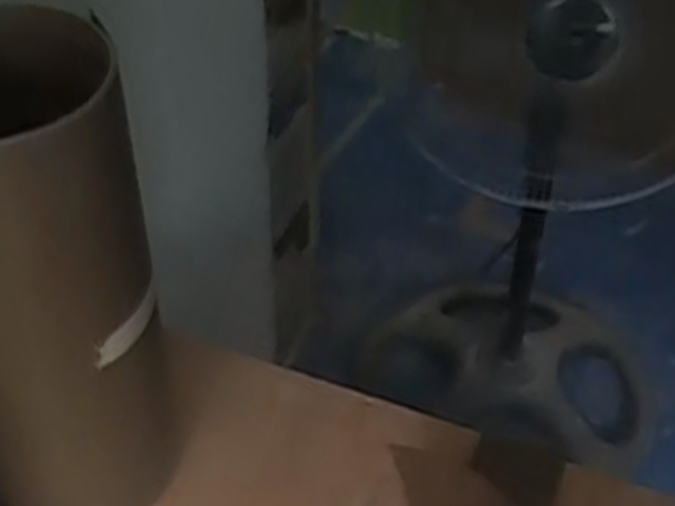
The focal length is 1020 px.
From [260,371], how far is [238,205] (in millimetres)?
614

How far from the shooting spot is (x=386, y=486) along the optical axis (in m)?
0.885

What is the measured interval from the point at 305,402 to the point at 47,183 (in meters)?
0.374

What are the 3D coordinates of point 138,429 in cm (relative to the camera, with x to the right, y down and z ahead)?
(-16.1, 14.3, 81.5)

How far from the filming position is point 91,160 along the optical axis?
0.653 metres

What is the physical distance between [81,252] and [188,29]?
0.676 metres

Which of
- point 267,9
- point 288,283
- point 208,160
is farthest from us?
point 288,283

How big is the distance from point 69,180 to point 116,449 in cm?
25.6

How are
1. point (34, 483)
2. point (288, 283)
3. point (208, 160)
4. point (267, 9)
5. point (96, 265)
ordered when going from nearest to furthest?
point (96, 265) < point (34, 483) < point (267, 9) < point (208, 160) < point (288, 283)

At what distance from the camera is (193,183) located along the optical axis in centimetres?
148.2

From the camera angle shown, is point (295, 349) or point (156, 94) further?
point (295, 349)

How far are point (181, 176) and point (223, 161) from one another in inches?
2.97

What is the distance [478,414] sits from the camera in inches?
67.82

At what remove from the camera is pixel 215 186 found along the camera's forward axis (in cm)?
149.1

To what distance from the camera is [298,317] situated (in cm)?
170.8

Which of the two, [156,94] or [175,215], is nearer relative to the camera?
[156,94]

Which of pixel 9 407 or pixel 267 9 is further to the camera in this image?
pixel 267 9

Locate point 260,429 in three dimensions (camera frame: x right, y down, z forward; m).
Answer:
(-0.068, 0.156, 0.900)

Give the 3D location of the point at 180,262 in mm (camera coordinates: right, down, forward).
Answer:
(-250, 15, 1610)

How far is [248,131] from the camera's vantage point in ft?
4.698

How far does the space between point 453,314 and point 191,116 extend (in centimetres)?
65.8

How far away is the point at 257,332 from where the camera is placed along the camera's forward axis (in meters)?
1.725

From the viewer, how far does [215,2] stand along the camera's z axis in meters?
1.277
